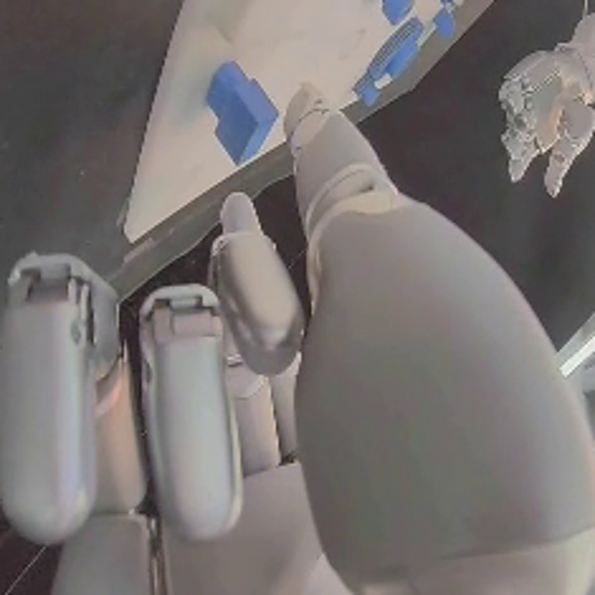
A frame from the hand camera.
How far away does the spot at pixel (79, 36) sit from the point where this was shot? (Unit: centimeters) approximately 6.3cm
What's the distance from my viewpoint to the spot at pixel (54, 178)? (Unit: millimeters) approximately 94mm
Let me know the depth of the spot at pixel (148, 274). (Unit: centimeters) approximately 25.4cm
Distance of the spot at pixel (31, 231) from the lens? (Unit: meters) approximately 0.100m
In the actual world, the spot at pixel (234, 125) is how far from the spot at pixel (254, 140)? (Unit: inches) approximately 0.3in
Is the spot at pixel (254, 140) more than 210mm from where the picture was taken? nope
